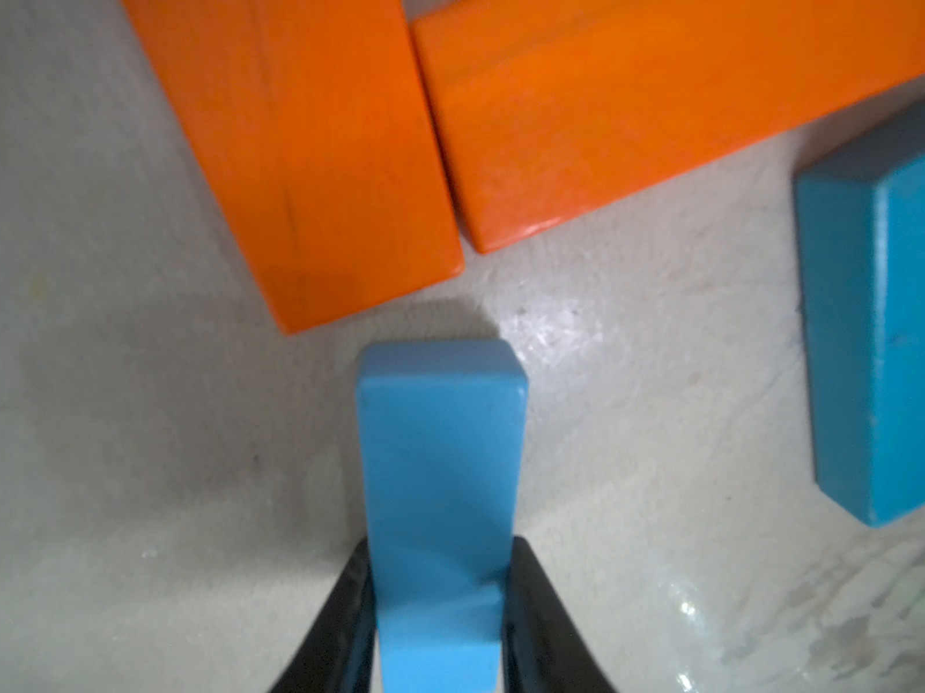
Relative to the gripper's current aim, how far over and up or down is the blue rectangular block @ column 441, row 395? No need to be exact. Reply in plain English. 0cm to the left and 5cm up, roughly.
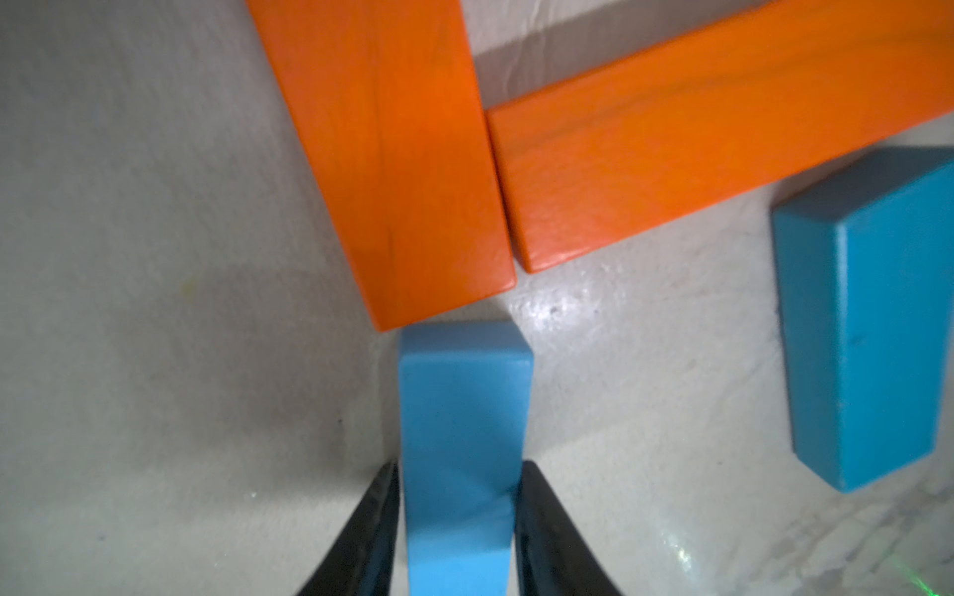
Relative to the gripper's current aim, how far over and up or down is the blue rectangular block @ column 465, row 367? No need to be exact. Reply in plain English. 0cm to the left and 4cm up, roughly.
